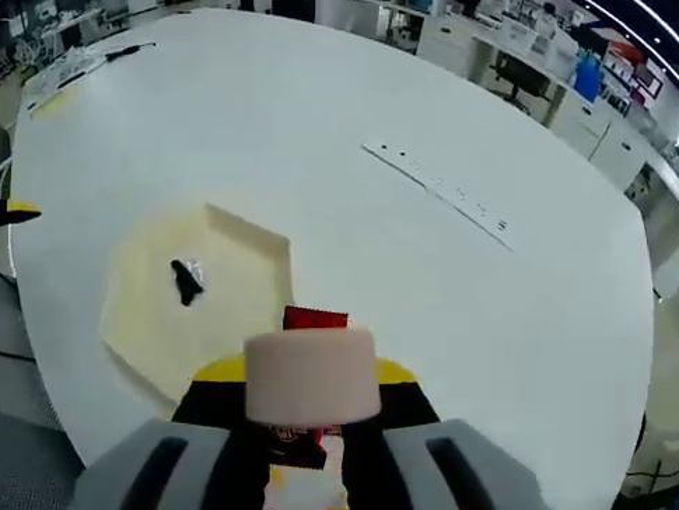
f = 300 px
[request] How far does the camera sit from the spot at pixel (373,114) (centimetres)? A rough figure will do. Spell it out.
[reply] fifty-four centimetres
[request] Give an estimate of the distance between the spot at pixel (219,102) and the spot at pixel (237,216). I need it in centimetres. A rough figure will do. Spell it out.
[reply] thirty-five centimetres
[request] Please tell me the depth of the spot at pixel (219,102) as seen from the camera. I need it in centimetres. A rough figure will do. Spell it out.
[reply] fifty centimetres
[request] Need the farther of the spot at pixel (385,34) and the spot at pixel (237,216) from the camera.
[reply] the spot at pixel (385,34)
